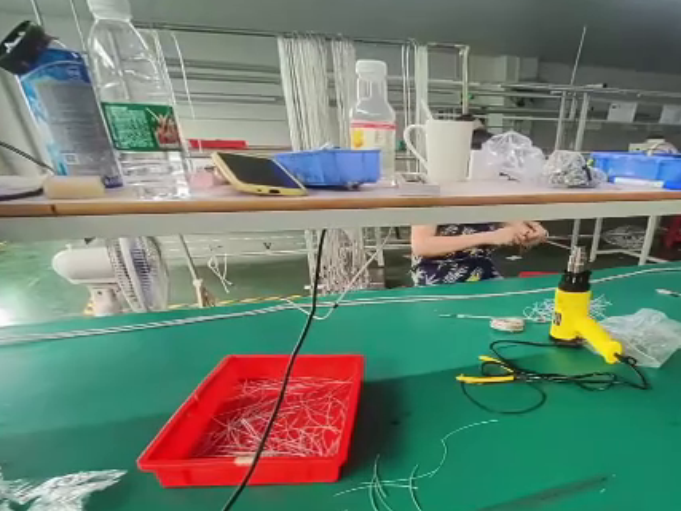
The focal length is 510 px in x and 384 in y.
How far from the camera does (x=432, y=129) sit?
2.924 feet

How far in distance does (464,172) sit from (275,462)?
2.245ft

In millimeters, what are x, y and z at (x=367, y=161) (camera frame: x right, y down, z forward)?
(42, -157, 737)

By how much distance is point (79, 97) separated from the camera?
2.210 feet

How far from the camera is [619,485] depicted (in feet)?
1.782

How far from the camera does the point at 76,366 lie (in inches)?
48.61

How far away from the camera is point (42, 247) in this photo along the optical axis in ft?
17.567

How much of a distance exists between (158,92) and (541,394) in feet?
2.490

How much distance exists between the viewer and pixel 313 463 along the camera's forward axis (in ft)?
2.005

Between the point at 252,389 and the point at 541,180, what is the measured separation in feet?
2.180

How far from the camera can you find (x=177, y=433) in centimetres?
71.1

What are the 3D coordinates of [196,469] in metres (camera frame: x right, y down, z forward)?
(-0.186, 0.358, 0.643)

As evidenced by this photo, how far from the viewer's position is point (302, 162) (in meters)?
0.742

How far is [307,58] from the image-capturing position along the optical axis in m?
2.472

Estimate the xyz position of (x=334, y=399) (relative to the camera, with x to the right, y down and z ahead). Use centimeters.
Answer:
(-1.4, 31.8, 84.6)
